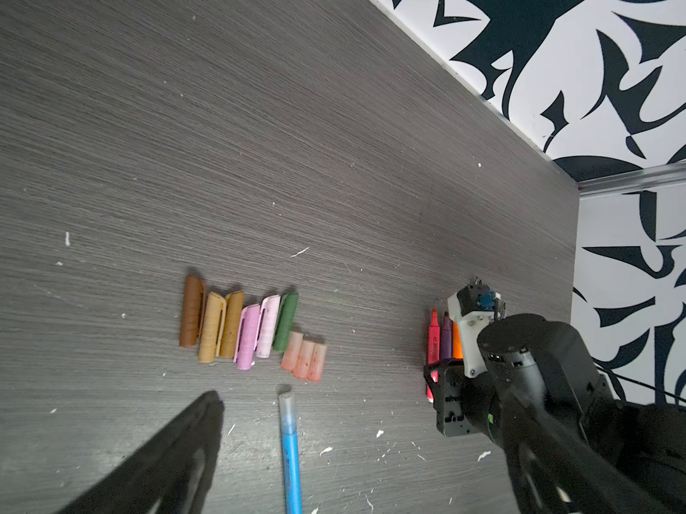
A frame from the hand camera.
(1) From the camera, how far is the spot at 343,218? Round it.
Solution: 35cm
(2) Estimate the camera's range to the spot at 221,30. Round it.
Solution: 29cm
(3) How far does the camera sit from the spot at 163,37? Round it.
Solution: 27cm
